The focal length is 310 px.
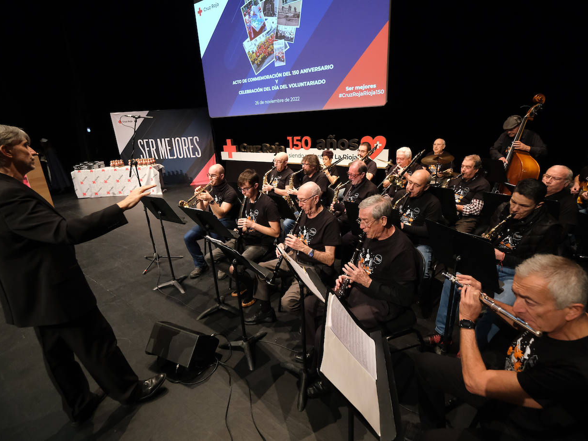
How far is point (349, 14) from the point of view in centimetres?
573

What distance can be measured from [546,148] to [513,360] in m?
4.56

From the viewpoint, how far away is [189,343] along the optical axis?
2.73 meters

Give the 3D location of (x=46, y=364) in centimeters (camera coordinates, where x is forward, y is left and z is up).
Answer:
(216, 173, -101)

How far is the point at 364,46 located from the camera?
18.8 feet

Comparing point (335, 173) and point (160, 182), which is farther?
point (160, 182)

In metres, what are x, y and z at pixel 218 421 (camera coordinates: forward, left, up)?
(2.36, 0.58, -1.54)

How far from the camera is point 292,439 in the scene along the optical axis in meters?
2.19

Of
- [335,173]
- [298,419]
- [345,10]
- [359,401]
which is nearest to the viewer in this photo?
[359,401]

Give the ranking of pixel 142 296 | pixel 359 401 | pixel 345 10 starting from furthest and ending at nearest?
pixel 345 10 > pixel 142 296 > pixel 359 401

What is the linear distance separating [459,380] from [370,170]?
14.9 ft

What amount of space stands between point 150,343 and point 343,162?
221 inches

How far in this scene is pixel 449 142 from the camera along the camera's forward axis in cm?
569

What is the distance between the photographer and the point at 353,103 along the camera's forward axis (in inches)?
245

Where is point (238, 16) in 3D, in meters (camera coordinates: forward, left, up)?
(7.45, 1.34, 4.92)

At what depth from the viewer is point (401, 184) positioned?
4984 millimetres

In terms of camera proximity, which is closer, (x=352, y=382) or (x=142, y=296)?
(x=352, y=382)

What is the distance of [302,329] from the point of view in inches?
92.5

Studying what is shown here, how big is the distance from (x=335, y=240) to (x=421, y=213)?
4.20 feet

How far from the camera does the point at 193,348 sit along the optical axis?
268 centimetres

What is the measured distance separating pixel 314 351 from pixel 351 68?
5437 millimetres

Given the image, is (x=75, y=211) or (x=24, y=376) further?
(x=75, y=211)

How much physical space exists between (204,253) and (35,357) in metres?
2.40
